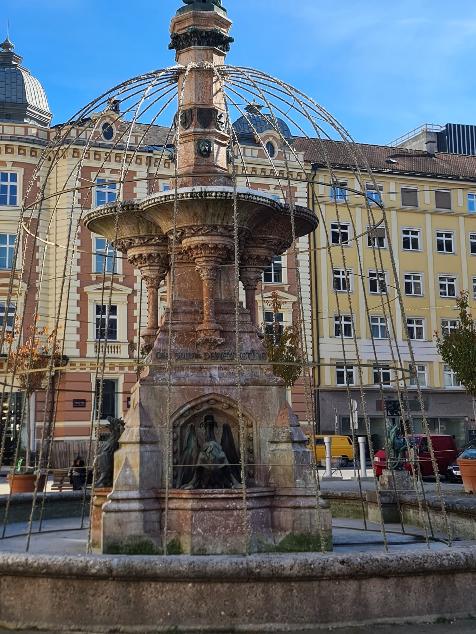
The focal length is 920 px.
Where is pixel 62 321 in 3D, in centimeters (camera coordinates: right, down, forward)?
(-723, 20, 3768)

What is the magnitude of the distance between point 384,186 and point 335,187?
36697mm

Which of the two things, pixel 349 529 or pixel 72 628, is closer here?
pixel 72 628

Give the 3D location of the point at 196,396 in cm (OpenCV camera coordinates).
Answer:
(-51, 97, 1129)

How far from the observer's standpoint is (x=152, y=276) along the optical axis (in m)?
12.8

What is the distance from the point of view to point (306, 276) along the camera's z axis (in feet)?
147

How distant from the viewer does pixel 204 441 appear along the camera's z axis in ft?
36.5

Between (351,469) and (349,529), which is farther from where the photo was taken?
(351,469)

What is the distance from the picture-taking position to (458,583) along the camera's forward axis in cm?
803

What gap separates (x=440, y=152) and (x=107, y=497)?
51050mm

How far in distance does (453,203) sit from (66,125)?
41.1 metres

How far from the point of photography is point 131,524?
1054 centimetres

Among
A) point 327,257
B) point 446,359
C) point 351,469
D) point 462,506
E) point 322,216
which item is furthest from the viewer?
point 327,257

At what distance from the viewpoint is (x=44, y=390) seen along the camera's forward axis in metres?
37.5

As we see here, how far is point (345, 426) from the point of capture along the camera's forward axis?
1801 inches

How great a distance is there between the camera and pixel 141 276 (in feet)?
44.0

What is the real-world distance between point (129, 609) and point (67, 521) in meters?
7.63

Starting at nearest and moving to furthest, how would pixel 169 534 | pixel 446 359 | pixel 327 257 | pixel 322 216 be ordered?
pixel 169 534 < pixel 446 359 < pixel 322 216 < pixel 327 257

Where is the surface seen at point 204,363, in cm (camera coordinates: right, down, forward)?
(-42, 57, 1134)

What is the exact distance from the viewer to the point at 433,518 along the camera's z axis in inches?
536

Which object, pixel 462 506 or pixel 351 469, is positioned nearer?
pixel 462 506

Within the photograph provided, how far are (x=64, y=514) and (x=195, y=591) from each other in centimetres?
863

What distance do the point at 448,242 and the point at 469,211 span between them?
7.44 feet
